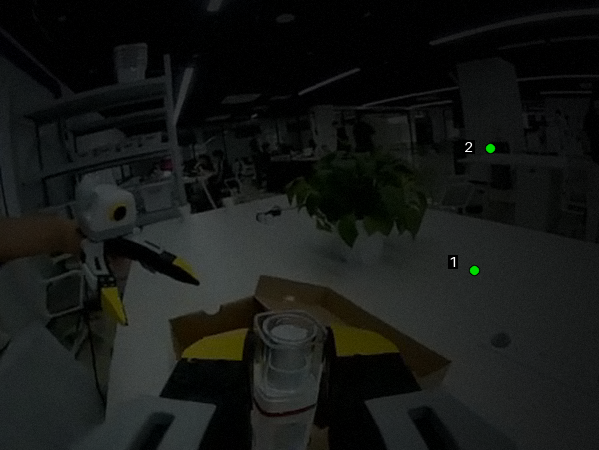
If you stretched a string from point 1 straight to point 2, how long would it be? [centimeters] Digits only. 483
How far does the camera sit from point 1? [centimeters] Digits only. 58
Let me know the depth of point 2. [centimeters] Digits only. 408
